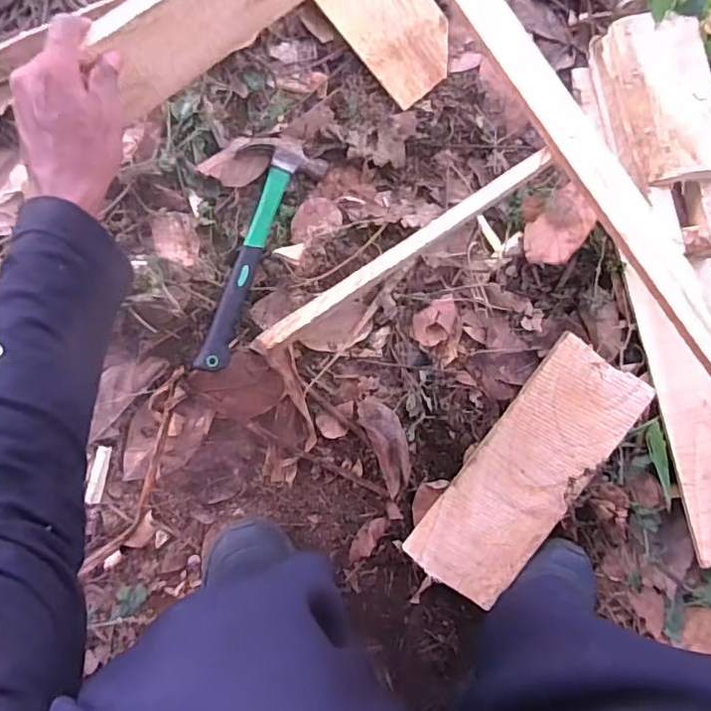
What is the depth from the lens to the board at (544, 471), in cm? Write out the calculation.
Edge pixels: (606, 362), (437, 582)
True size across the view ~ 31.6 cm
Size in the image = sqrt((606 - 437)**2 + (582 - 362)**2) = 277 px
Focal length ~ 550 px
Depth = focal length * true size / size in the image = 550 * 31.6 / 277 = 62.7 cm
